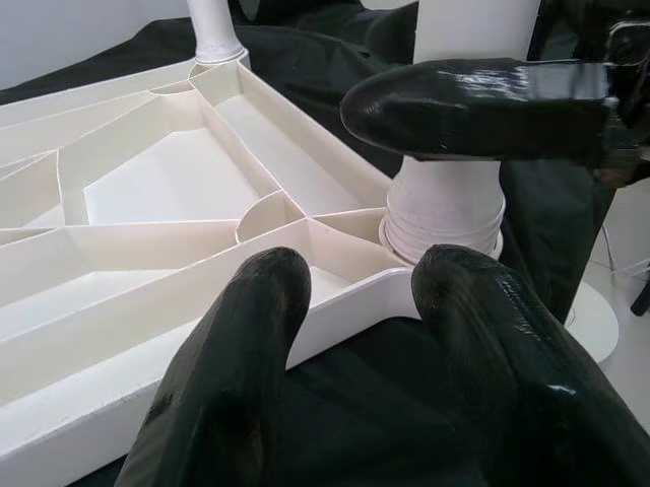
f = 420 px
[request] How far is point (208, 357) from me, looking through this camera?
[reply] roughly 6.0 centimetres
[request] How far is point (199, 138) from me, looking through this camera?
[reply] roughly 23.9 centimetres
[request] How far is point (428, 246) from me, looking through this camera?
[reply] roughly 11.6 centimetres
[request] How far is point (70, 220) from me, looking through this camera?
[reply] roughly 17.1 centimetres
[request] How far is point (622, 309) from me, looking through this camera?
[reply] roughly 86.5 centimetres
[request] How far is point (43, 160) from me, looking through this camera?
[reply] roughly 19.1 centimetres
